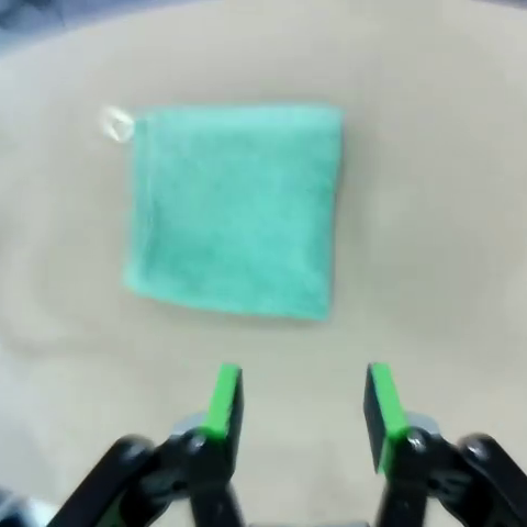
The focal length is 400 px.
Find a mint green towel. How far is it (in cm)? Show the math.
Pixel: (234, 181)
Edge pixels: (226, 311), (239, 107)
Size in the image = √((239 - 226)² + (311 - 107)²) = 204 px
Real size ≈ 17.6 cm
Distance = focal length × real size / size in the image = 400 × 17.6 / 204 = 34.5 cm
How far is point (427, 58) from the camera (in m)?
0.30
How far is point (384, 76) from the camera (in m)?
0.30
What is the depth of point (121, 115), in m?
0.33
